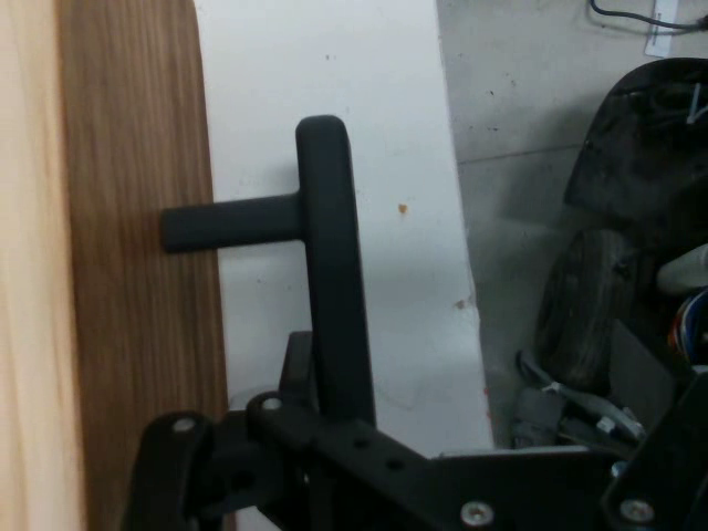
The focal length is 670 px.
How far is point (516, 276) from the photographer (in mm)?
737

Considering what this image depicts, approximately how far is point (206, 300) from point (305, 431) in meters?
0.125

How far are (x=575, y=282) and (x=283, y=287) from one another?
43.7cm

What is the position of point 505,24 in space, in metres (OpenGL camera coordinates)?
(0.172, 0.274, -0.770)

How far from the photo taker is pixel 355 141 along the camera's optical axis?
25.2 cm

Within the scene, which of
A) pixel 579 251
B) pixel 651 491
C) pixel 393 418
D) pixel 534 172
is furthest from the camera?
pixel 534 172

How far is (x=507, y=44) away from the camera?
0.767 m

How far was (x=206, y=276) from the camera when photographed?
24.0cm

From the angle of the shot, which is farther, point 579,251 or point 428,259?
point 579,251

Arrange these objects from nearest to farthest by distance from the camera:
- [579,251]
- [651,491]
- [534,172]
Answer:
[651,491] → [579,251] → [534,172]

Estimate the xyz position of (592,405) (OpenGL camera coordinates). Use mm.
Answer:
(211, -125, -598)

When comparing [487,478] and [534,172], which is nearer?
[487,478]

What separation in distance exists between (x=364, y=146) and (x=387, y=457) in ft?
0.525

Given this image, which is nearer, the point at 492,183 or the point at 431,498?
the point at 431,498

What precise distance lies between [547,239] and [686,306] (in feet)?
0.641

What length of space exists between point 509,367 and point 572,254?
154mm

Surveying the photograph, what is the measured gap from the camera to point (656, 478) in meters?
0.099

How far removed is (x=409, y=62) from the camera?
254mm

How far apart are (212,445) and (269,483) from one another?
1.3 cm

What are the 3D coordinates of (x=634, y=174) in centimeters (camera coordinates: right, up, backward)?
(25.5, 8.3, -61.6)

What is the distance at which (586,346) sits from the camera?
1.930 ft

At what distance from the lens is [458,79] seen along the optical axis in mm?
770

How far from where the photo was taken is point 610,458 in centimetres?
11.5
